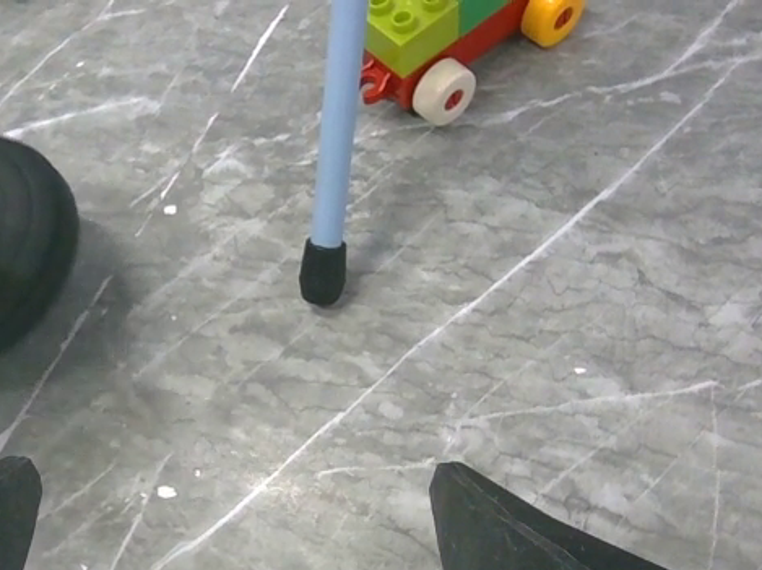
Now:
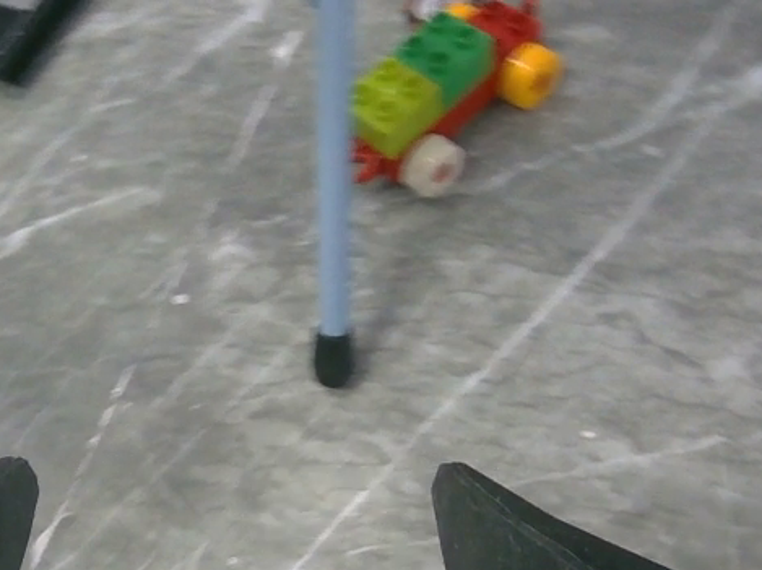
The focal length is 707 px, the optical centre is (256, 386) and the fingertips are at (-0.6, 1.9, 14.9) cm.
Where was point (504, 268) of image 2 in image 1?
[508, 202]
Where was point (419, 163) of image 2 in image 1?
[431, 86]
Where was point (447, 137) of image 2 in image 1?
[462, 63]
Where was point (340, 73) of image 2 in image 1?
out of view
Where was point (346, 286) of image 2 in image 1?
[343, 207]
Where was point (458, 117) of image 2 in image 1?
[476, 46]
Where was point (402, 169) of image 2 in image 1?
[412, 93]
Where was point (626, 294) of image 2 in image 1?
[630, 235]
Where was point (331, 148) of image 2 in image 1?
[340, 62]
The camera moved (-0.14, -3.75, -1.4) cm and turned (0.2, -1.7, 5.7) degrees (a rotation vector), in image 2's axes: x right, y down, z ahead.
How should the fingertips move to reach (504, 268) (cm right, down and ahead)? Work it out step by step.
In image 1: (508, 202)
Lens distortion: small
With the camera's turn undone = (508, 202) rotated by (-0.2, 1.7, -5.7) degrees = (512, 177)
Parallax in y = 177 - 268 = -91 px
Pixels from centre = 177 - 386 = -209 px
Depth = (focal length * move down - pixels from centre * move ahead) / parallax = (707 * (-3.75) - (-209) * (-1.4)) / (-91) = (-2651.25 - 292.6) / (-91) = -2943.85 / (-91) = 32.4 cm
Right of the camera = (x - centre x) * depth / focal length = (504 - 256) * 32.4 / 707 = 11.4 cm
Down from the camera = (y - centre y) * depth / focal length = (268 - 386) * 32.4 / 707 = -5.4 cm
Offset = (right, down, depth) - fingertips = (11.4, -5.4, 32.4) - (-0.6, 1.9, 14.9) = (12.0, -7.3, 17.5) cm
Between the fingers? no
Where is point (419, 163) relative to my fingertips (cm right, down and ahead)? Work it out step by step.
In image 1: (431, 86)
Lens distortion: small
With the camera's turn undone = (431, 86) rotated by (-0.2, 1.7, -5.7) degrees = (422, 70)
Parallax in y = 70 - 163 = -93 px
Pixels from centre = 70 - 386 = -316 px
Depth = (focal length * move down - pixels from centre * move ahead) / parallax = (707 * (-3.75) - (-316) * (-1.4)) / (-93) = (-2651.25 - 442.4) / (-93) = -3093.65 / (-93) = 33.3 cm
Right of the camera = (x - centre x) * depth / focal length = (419 - 256) * 33.3 / 707 = 7.7 cm
Down from the camera = (y - centre y) * depth / focal length = (163 - 386) * 33.3 / 707 = -10.5 cm
Offset = (right, down, depth) - fingertips = (7.7, -10.5, 33.3) - (-0.6, 1.9, 14.9) = (8.3, -12.4, 18.4) cm
Between the fingers? no
